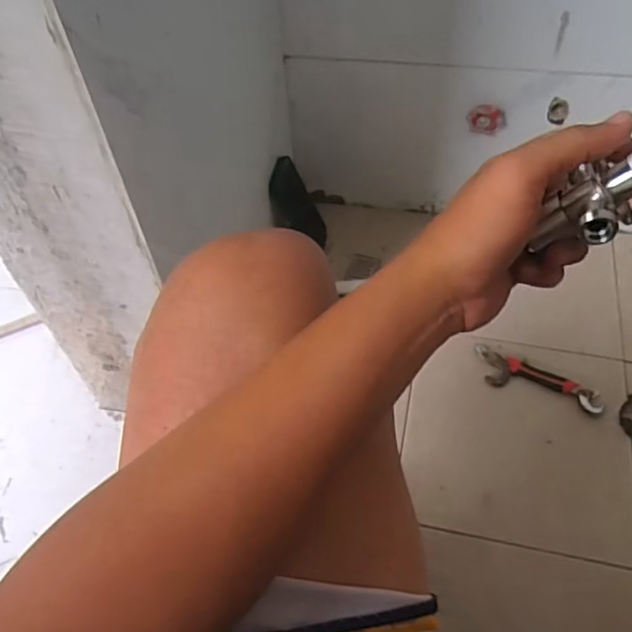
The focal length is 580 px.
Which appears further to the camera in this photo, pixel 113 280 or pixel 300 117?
pixel 300 117

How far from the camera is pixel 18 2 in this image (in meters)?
0.34

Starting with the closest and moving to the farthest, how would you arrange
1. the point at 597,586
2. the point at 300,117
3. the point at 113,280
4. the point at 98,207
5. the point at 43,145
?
the point at 43,145, the point at 98,207, the point at 113,280, the point at 597,586, the point at 300,117

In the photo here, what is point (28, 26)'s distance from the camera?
0.35 meters

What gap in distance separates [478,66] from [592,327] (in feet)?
1.43

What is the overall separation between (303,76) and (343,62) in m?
0.07

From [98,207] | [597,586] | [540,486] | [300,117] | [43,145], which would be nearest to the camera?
[43,145]

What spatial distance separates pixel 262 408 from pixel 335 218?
0.80 m

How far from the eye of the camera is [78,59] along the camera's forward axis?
1.214 feet

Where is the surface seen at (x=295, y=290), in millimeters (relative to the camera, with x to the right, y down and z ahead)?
(-12, -15, 346)

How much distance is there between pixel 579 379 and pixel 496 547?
28.3 cm

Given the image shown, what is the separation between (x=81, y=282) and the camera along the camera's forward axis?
0.57m

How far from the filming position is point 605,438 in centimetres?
76.8

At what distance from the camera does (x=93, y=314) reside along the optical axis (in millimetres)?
612

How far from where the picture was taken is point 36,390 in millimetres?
821

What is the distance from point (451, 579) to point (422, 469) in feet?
0.45

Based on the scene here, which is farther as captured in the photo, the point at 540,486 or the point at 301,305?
the point at 540,486

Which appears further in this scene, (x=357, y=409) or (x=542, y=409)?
(x=542, y=409)

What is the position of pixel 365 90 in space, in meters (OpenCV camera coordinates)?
(0.076, -0.344, 0.885)

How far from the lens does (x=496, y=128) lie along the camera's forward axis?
0.87m

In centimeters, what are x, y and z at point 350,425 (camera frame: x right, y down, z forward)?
(1.7, 5.4, 28.6)

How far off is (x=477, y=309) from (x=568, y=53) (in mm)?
645

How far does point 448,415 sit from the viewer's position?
0.81 m
